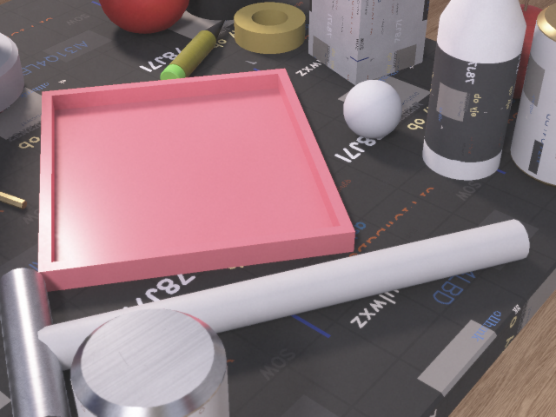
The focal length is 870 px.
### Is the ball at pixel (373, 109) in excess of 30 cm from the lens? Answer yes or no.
yes

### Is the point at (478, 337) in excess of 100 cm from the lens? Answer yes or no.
no

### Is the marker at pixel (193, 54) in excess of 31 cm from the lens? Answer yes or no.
yes

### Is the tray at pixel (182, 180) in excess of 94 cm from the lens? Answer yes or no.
no

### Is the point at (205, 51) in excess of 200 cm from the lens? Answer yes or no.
no

